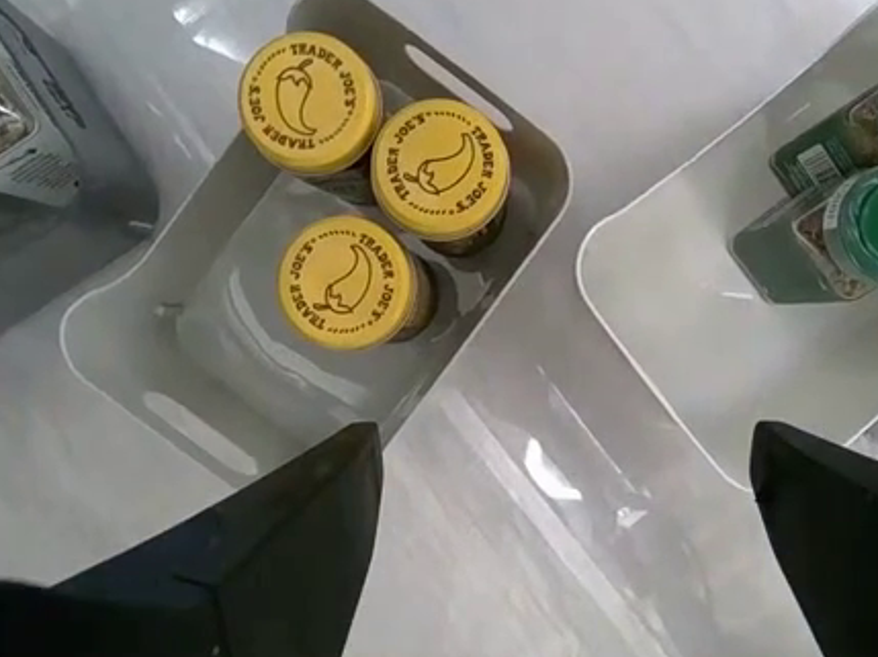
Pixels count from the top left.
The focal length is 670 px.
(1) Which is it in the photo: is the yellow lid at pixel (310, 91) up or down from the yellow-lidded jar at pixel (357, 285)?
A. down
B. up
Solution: B
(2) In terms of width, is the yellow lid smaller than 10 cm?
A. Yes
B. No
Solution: A
